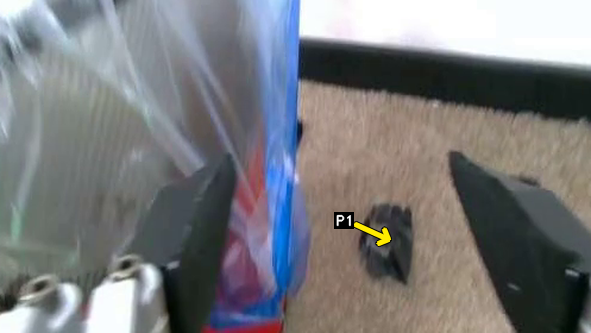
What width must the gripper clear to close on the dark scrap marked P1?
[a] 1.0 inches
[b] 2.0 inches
[b] 2.0 inches
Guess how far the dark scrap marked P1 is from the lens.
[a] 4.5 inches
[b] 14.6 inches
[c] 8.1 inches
[b] 14.6 inches
